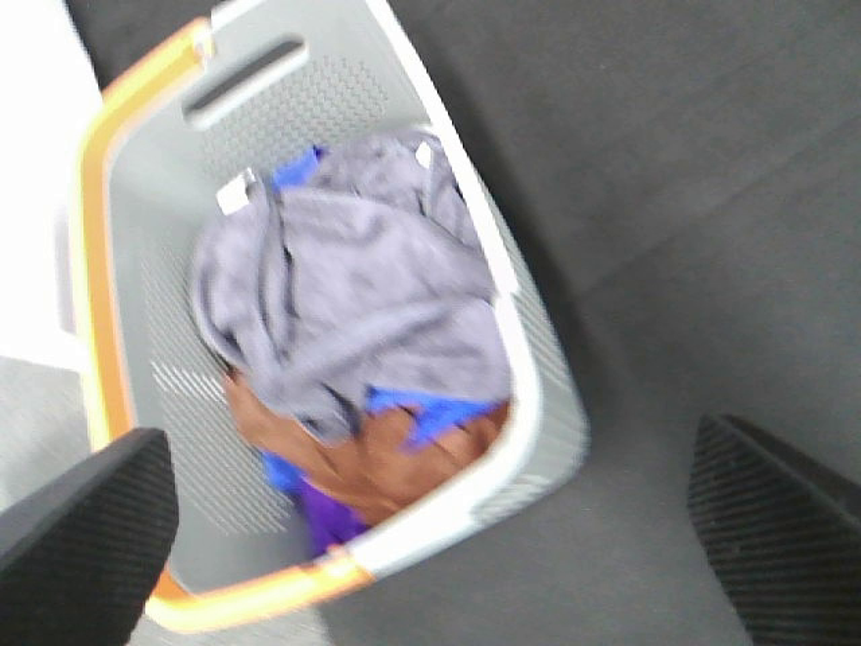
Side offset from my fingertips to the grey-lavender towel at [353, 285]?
5.4 cm to the left

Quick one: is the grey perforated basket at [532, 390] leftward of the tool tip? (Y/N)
N

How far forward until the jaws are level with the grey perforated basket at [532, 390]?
15.9 cm

